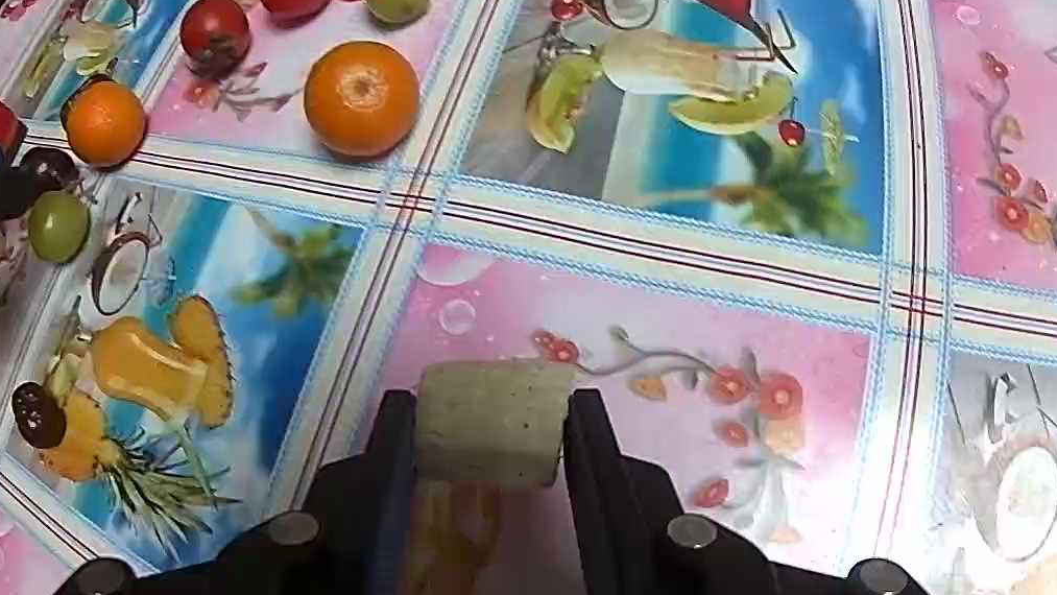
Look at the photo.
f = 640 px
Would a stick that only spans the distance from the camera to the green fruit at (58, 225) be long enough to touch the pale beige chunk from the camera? yes
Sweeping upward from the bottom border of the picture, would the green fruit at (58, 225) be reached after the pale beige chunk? yes
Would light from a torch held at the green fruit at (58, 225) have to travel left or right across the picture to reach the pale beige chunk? right
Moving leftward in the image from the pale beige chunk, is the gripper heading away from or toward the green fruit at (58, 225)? toward
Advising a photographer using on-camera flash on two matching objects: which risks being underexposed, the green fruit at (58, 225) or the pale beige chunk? the green fruit
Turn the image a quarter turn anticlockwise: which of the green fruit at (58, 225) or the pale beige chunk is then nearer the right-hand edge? the pale beige chunk
